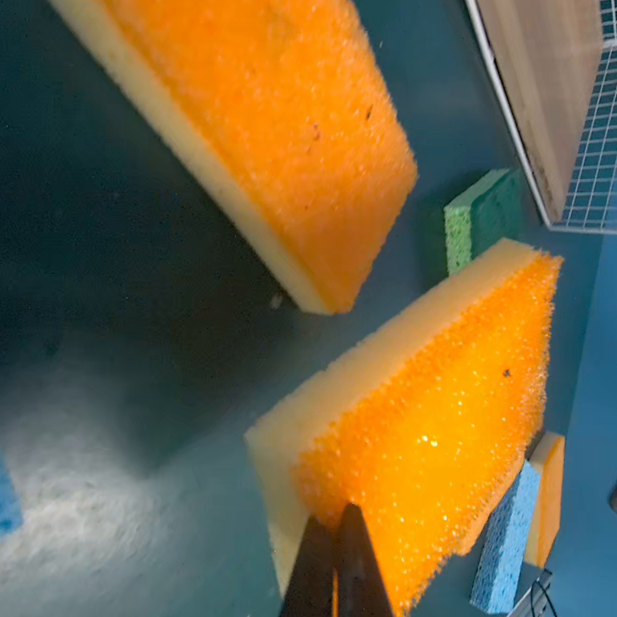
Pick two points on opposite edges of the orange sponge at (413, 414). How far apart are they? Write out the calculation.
True size ≈ 12.0 cm
Endpoints: (280, 582), (543, 253)
Size in pixels = √((543 - 280)² + (582 - 253)²) = 421 px
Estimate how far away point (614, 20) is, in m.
0.418
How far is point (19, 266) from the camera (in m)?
0.099
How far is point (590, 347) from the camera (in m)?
0.630
